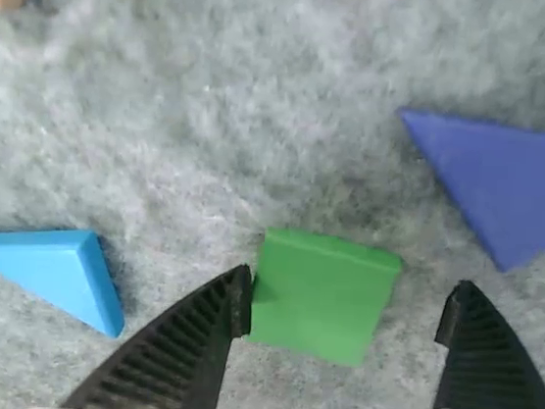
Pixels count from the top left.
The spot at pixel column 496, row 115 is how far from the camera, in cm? approx. 10.5cm
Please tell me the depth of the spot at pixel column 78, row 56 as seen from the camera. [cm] approx. 10.3cm
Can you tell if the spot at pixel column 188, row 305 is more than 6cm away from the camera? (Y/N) Y
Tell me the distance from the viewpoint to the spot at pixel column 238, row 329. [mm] approx. 114mm
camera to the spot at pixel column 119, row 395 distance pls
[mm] approx. 81mm
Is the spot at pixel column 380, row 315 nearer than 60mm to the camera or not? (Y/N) N
